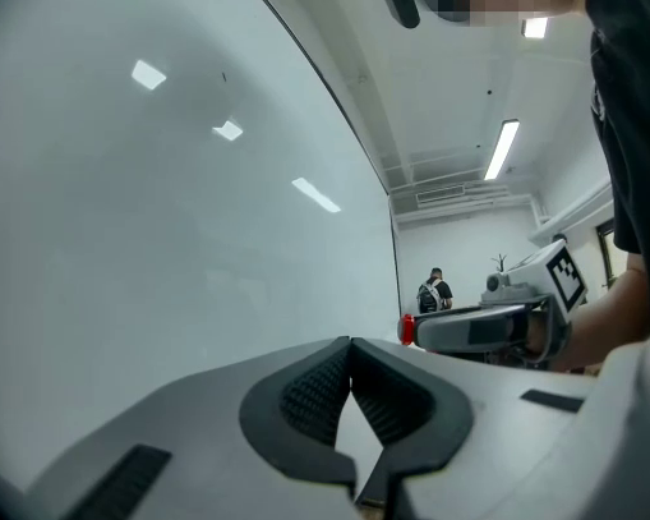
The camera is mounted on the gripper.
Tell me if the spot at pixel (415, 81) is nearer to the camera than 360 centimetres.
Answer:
yes
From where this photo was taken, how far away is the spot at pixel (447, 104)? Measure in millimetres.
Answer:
1683 millimetres
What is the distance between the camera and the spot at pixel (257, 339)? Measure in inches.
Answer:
6.9 inches
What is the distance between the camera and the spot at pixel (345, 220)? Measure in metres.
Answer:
0.382 metres
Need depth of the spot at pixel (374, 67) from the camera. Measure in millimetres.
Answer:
1389 millimetres
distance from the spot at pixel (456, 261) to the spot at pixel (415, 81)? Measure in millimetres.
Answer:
3170 millimetres
